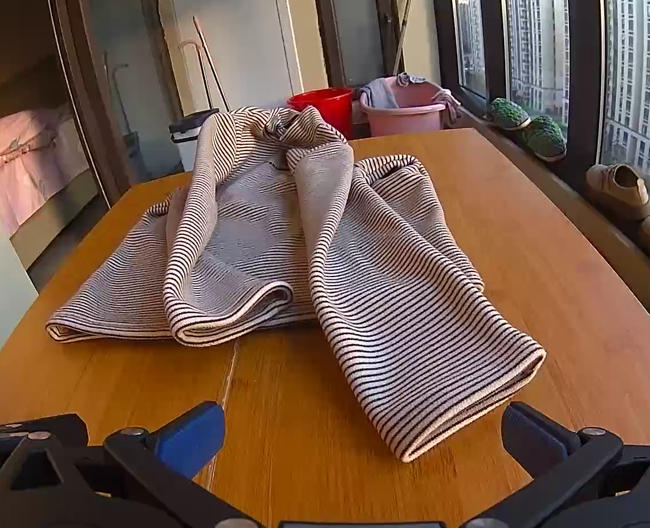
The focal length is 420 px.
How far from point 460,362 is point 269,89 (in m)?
2.279

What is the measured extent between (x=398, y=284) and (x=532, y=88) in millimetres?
1441

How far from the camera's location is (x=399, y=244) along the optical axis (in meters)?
0.297

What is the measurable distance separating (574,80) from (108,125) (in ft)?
5.173

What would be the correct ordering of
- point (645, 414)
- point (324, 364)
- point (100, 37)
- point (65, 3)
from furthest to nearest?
point (100, 37)
point (65, 3)
point (324, 364)
point (645, 414)

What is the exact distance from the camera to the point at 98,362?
0.296 meters

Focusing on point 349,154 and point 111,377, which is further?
point 349,154

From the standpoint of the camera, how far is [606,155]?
968 mm

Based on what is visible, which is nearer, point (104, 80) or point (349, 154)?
point (349, 154)

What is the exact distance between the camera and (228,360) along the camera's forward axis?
27.1cm

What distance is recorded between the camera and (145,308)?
32.6cm

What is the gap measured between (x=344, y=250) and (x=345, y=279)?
0.037 metres

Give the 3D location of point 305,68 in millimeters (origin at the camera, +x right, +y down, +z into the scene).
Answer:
(-123, -1090, 2186)

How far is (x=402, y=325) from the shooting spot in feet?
0.794

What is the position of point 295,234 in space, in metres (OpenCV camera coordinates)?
(-0.026, -0.026, 0.371)

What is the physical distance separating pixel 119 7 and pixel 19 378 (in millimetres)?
2339

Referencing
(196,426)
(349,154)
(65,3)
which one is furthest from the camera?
(65,3)

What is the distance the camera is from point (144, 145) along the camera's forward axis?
2128 mm

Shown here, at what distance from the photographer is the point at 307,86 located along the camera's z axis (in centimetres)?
224.2

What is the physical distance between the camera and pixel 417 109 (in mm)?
1685

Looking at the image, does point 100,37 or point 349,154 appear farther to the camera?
point 100,37

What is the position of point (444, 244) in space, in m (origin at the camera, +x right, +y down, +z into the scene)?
(0.087, -0.015, 0.302)

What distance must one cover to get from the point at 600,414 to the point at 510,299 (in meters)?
0.103
